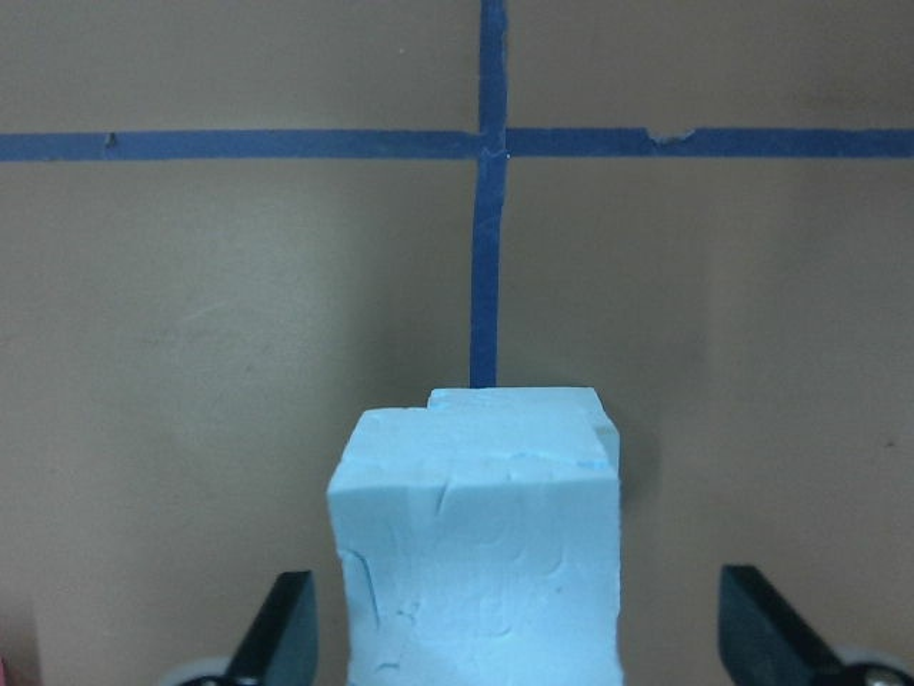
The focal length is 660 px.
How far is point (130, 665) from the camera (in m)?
0.28
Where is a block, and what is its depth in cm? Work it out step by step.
Pixel: (474, 500)
Edges: (335, 540), (619, 535)
Size in the image = √((619 − 335)² + (540 − 535)²) = 284 px
Actual size ≈ 6.2 cm
Depth = focal length × actual size ÷ size in the image = 660 × 6.2 ÷ 284 = 14.4 cm
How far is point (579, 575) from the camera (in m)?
0.14
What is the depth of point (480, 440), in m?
0.17
